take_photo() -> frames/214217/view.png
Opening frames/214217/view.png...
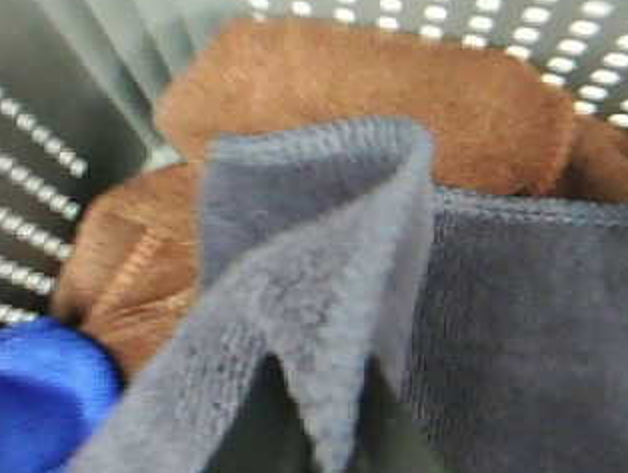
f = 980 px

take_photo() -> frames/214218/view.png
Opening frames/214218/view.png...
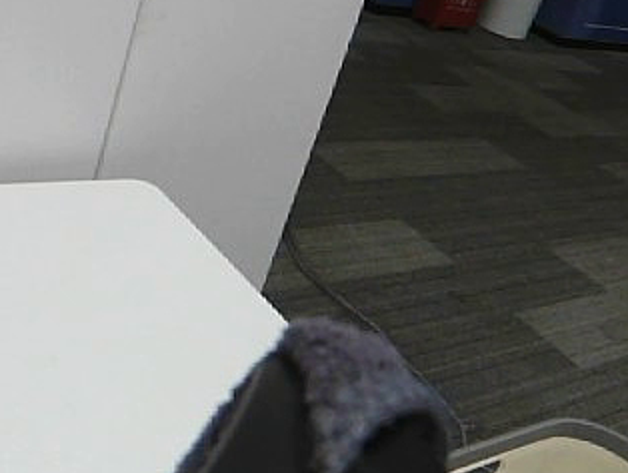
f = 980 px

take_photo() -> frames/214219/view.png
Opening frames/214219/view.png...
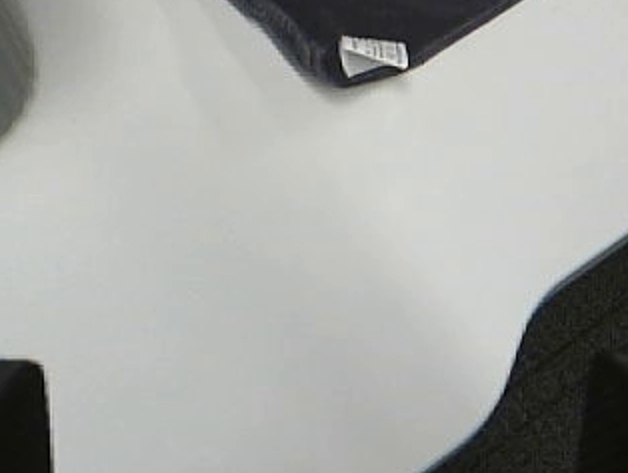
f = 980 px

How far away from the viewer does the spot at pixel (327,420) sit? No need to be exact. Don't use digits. three hundred forty-seven millimetres
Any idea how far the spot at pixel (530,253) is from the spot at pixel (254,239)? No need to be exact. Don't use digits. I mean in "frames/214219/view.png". one hundred three millimetres
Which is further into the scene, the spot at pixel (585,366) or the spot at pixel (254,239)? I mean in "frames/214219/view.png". the spot at pixel (585,366)
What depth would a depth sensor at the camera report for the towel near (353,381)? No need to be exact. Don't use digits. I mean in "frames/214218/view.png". one hundred eight millimetres
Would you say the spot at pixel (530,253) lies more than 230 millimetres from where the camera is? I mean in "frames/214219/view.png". yes
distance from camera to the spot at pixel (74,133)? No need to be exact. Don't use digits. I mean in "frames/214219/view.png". three hundred ninety-four millimetres
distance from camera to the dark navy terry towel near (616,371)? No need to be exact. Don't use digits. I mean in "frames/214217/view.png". two hundred twenty-one millimetres
